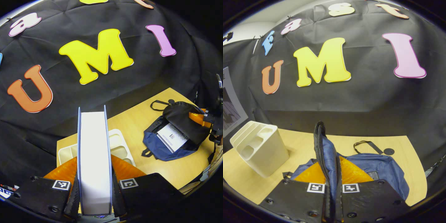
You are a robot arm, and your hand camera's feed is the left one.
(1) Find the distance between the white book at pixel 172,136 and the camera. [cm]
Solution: Approximately 41.3 centimetres
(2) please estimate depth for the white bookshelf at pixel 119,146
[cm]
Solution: Approximately 37.7 centimetres
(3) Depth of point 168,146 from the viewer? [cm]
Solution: Approximately 39.9 centimetres
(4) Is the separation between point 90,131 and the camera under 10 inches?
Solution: Yes
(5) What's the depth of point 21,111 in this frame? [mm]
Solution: Approximately 448 millimetres
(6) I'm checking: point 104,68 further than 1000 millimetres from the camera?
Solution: No
